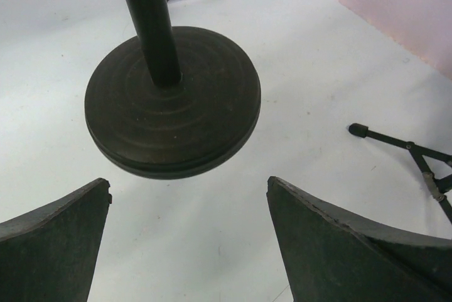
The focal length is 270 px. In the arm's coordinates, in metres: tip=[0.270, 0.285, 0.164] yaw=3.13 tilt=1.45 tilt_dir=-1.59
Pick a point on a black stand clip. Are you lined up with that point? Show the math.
Black stand clip: pixel (440, 185)
Going straight down, the gripper lands at: (187, 183)
Gap right in the picture ≈ 0.290 m
Gap up in the picture ≈ 0.064 m
Picture right, in the arm's axes = (cos(yaw), sin(yaw)) = (cos(3.13), sin(3.13)) = (-1.000, 0.012)
Picture up, in the arm's axes = (-sin(yaw), cos(yaw)) = (-0.012, -1.000)
Move = gap right × picture right + gap up × picture up = 0.290 × (-1.000, 0.012) + 0.064 × (-0.012, -1.000) = (-0.291, -0.061) m
New position = tip + move = (0.270, 0.285) + (-0.291, -0.061) = (-0.021, 0.224) m
Length of the move = √((-0.291)² + (-0.061)²) = 0.297 m
Lined up (within 0.02 m)? 0.297 ≥ 0.02, so no
